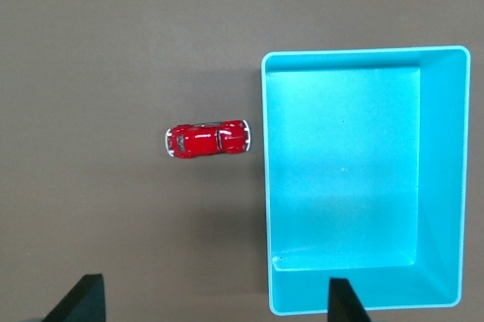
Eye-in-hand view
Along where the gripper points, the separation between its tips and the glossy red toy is 0.345 m.
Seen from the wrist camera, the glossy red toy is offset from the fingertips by 0.060 m left.
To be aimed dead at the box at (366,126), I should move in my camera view up.
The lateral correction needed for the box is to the right.
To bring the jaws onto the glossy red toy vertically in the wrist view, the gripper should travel 0.029 m up.
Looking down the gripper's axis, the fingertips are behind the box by 0.383 m.
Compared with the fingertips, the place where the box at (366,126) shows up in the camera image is higher.
